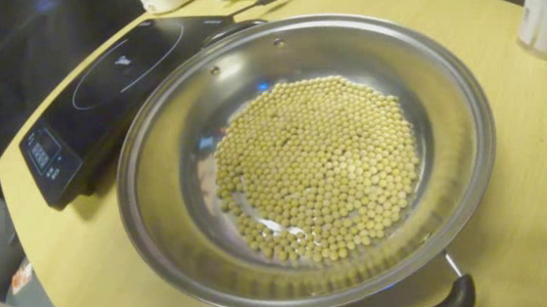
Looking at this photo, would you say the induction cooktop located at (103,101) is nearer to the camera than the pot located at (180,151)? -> No
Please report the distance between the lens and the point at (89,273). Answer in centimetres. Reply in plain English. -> The point at (89,273) appears at a camera distance of 25.0 centimetres.
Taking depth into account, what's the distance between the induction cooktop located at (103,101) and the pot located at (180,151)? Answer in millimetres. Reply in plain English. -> The actual distance between the induction cooktop located at (103,101) and the pot located at (180,151) is close to 154 millimetres.
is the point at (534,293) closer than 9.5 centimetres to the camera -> No
